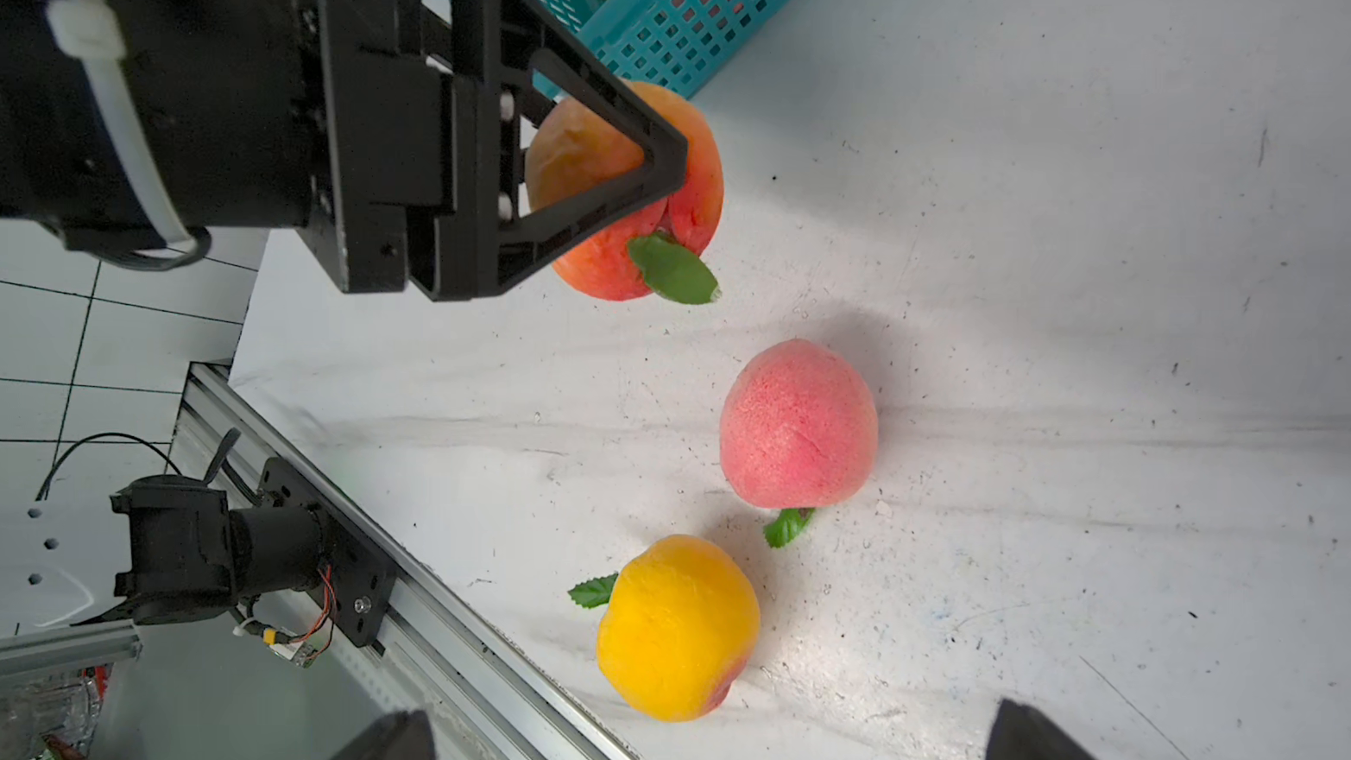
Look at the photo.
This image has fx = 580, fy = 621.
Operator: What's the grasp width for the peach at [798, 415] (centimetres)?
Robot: 7cm
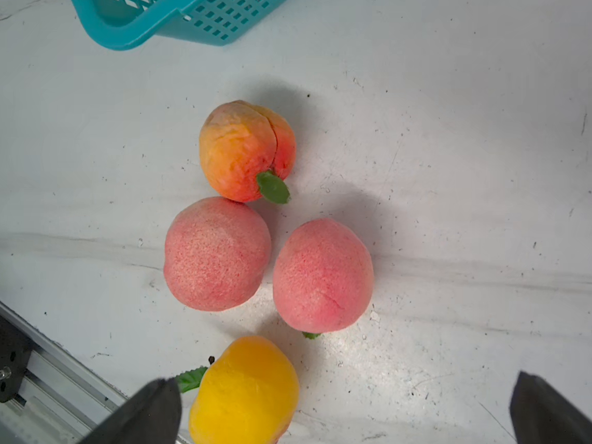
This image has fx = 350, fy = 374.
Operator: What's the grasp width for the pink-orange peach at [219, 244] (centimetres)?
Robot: 7cm
